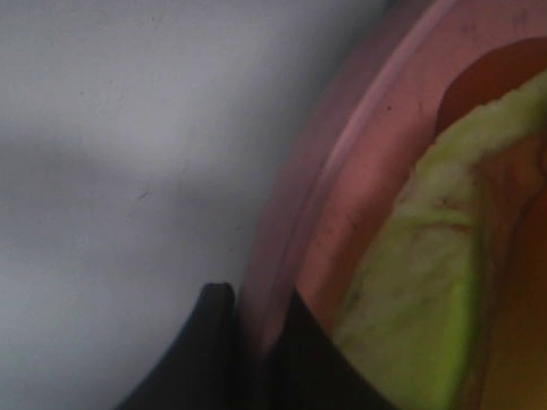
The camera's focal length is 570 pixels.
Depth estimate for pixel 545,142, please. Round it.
The distance between the lens and pixel 545,142 is 11 centimeters.
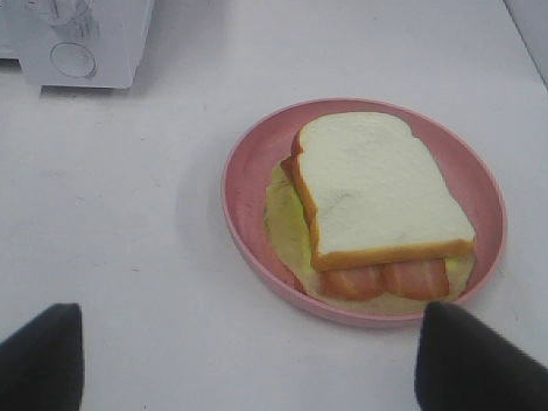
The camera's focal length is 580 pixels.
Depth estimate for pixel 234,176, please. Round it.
The distance between the lens and pixel 234,176 is 44 centimeters.
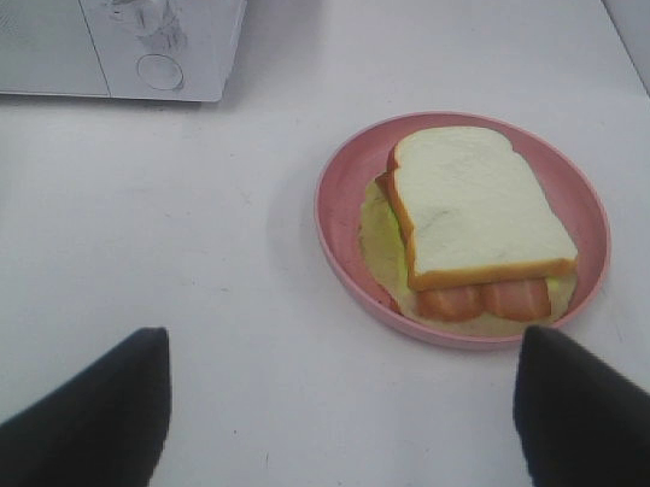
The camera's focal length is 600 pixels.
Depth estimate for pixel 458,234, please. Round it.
The distance between the lens and pixel 458,234 is 38 centimeters.
